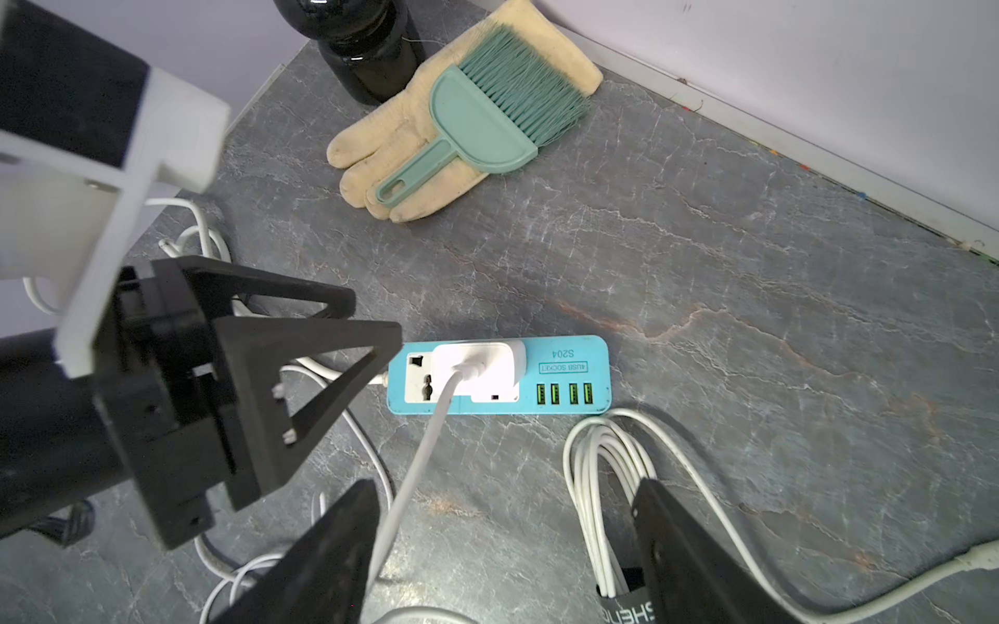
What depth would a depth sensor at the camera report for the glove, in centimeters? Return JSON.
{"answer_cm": 33}
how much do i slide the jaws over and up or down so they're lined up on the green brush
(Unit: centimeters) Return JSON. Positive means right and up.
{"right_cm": 0, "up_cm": 10}
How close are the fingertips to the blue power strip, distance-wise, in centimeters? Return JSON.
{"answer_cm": 14}
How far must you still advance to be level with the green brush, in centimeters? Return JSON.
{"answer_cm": 28}
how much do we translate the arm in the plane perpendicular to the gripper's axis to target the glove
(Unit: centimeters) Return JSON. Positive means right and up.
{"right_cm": -12, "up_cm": 7}
